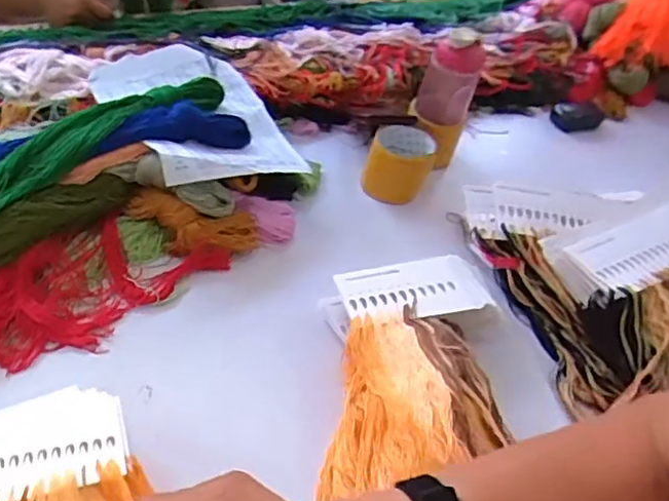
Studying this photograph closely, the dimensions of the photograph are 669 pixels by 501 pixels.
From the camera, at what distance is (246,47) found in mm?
990

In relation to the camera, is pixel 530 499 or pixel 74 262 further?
pixel 74 262

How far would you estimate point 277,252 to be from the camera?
2.442 feet

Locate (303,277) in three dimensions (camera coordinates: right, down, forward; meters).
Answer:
(-0.040, 0.032, 0.715)

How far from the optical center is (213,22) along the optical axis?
108.8 cm

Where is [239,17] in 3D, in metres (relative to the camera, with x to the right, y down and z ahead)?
(-0.183, -0.449, 1.117)

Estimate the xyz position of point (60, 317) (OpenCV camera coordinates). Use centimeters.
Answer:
(-29.7, 7.3, 60.3)

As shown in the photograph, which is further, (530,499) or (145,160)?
(145,160)

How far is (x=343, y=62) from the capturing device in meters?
1.034

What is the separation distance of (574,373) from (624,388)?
45 mm

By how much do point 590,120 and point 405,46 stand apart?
350mm

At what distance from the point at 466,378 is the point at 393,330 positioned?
8.0 centimetres

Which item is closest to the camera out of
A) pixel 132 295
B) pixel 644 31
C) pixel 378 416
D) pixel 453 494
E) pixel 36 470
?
pixel 453 494

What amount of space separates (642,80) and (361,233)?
697 mm

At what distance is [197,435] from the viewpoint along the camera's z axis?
590 millimetres

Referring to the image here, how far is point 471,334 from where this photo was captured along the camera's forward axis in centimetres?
67.3

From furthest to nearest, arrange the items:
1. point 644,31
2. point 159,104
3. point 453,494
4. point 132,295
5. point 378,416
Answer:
point 644,31, point 159,104, point 132,295, point 378,416, point 453,494

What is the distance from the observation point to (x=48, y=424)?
1.570 ft

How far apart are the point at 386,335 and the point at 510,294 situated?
227 millimetres

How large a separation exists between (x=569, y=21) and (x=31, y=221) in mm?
1108

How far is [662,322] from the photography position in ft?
2.287

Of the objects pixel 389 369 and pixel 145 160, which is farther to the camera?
pixel 145 160

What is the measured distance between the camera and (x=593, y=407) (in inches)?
26.94
